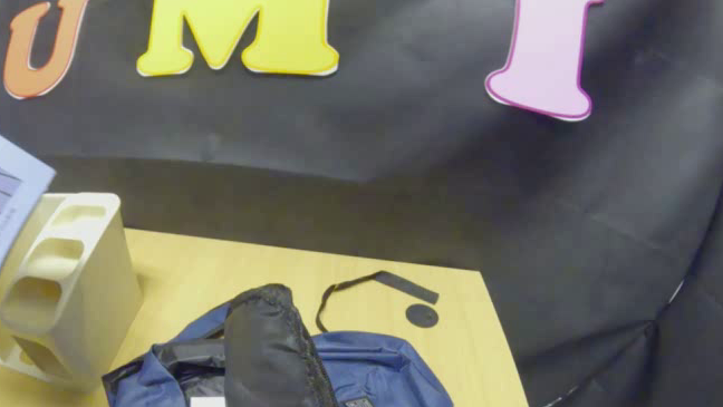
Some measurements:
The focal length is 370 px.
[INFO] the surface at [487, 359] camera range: 0.48 m
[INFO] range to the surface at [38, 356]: 0.30 m
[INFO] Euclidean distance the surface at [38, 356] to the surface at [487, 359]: 0.65 m
